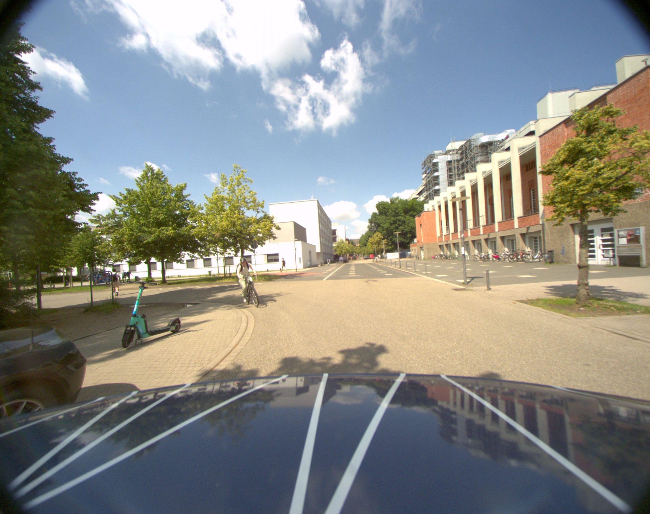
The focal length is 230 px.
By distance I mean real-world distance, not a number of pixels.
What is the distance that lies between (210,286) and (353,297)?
1193 centimetres

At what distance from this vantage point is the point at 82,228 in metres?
8.55

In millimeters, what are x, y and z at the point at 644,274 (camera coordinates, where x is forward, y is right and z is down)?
(9079, 12642, 595)

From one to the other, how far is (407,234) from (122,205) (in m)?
66.0

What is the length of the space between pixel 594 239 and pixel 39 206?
24.3m

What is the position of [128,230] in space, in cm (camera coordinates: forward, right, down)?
(1623, -1409, -209)

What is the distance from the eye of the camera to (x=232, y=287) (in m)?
14.8

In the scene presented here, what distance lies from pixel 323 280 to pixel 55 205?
1225cm

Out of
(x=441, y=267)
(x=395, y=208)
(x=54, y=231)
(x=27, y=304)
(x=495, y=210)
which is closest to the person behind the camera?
(x=27, y=304)

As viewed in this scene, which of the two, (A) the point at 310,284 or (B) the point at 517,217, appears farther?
(B) the point at 517,217

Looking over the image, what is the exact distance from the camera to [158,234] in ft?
54.0

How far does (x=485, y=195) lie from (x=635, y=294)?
28971 millimetres

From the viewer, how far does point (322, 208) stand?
212 ft

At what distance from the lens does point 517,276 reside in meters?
11.4

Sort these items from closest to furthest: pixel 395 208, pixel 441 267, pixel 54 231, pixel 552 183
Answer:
1. pixel 552 183
2. pixel 54 231
3. pixel 441 267
4. pixel 395 208

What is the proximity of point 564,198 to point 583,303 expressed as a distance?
2600 millimetres

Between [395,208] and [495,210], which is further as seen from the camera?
[395,208]

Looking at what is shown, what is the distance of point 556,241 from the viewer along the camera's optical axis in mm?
15189

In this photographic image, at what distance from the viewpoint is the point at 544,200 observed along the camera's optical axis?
19.0 ft

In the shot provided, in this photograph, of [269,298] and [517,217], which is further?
[517,217]

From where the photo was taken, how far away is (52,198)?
6.40 metres

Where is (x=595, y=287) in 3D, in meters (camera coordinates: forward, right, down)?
(7.59, 8.97, 0.94)

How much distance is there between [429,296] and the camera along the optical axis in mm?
8409
